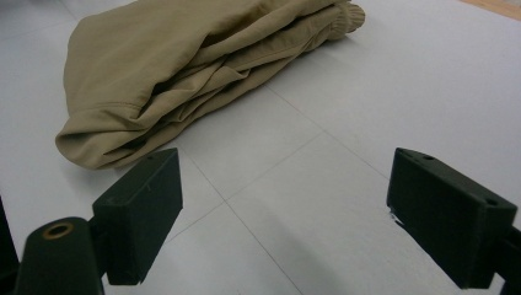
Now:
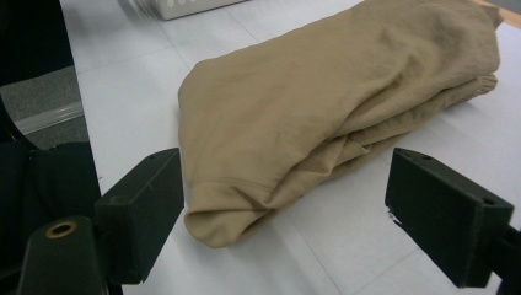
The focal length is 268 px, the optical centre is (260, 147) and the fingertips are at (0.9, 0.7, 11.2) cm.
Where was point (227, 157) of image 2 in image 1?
[100, 89]
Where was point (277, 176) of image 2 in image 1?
[141, 93]
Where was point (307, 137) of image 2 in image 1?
[169, 58]
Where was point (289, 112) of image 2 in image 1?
[161, 45]
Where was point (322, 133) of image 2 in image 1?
[182, 53]
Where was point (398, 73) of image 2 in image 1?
[260, 2]
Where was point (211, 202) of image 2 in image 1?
[81, 124]
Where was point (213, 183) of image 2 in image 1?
[86, 111]
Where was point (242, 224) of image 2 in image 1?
[115, 142]
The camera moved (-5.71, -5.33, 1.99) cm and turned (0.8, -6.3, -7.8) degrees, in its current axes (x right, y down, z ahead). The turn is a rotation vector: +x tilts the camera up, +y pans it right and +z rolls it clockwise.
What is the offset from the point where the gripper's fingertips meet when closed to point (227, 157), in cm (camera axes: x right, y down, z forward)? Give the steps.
Match in image 1: (100, 89)
Lens distortion: small
With the camera's turn undone = (100, 89) rotated by (-0.8, 6.3, 7.8) degrees = (146, 78)
Disparity in x = 146 - 227 = -81 px
Pixels from centre = 146 - 260 = -114 px
Depth = (focal length · move right - pixels from centre · move ahead) / disparity = (268 · (-5.71) - (-114) · 1.99) / (-81) = (-1530.28 - (-226.86)) / (-81) = -1303.42 / (-81) = 16.1 cm
Right of the camera = (x - centre x) · depth / focal length = (227 - 260) · 16.1 / 268 = -2.0 cm
Down from the camera = (y - centre y) · depth / focal length = (157 - 147) · 16.1 / 268 = 0.6 cm
Offset = (right, down, depth) - fingertips = (-2.0, 0.6, 16.1) - (0.9, 0.7, 11.2) = (-2.9, -0.1, 4.9) cm
Would the fingertips close on that exact spot? no
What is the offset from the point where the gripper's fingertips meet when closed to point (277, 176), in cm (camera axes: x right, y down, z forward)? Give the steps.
Match in image 1: (141, 93)
Lens distortion: small
With the camera's turn undone = (141, 93) rotated by (-0.8, 6.3, 7.8) degrees = (183, 86)
Disparity in x = 183 - 277 = -94 px
Pixels from centre = 183 - 260 = -77 px
Depth = (focal length · move right - pixels from centre · move ahead) / disparity = (268 · (-5.71) - (-77) · 1.99) / (-94) = (-1530.28 - (-153.23)) / (-94) = -1377.05 / (-94) = 14.6 cm
Right of the camera = (x - centre x) · depth / focal length = (277 - 260) · 14.6 / 268 = 0.9 cm
Down from the camera = (y - centre y) · depth / focal length = (176 - 147) · 14.6 / 268 = 1.6 cm
Offset = (right, down, depth) - fingertips = (0.9, 1.6, 14.6) - (0.9, 0.7, 11.2) = (0.0, 0.9, 3.4) cm
Would the fingertips close on that exact spot? no
